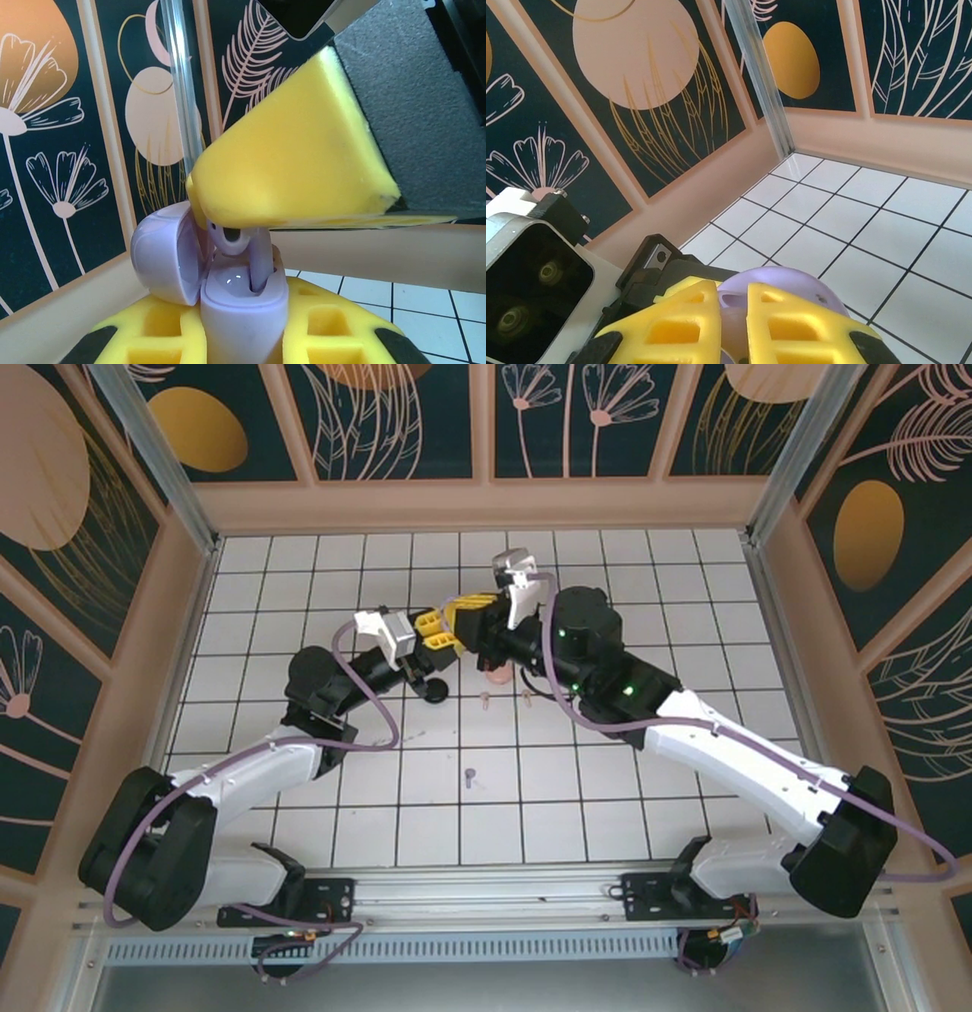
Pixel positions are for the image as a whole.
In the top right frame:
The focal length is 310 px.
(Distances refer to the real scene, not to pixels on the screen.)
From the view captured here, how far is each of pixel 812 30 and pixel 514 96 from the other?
0.56m

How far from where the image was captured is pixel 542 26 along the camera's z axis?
51.8 centimetres

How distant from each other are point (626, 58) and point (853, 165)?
53.1 centimetres

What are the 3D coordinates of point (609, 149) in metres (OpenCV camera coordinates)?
(-0.243, -0.065, 0.629)

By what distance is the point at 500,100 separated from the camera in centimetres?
50.7

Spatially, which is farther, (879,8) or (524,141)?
(524,141)

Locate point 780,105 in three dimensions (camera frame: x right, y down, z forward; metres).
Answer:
(0.136, -0.201, 0.822)

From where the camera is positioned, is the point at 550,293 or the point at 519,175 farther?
the point at 519,175

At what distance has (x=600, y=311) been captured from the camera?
0.476ft

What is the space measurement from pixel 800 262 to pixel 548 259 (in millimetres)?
481

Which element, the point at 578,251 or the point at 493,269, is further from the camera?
the point at 578,251

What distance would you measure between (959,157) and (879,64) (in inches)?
8.46

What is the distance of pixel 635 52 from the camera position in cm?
61.6

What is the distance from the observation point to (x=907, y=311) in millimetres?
404

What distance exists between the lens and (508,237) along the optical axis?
0.319ft

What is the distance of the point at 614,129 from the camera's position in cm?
62.6

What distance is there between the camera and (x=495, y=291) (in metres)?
0.09
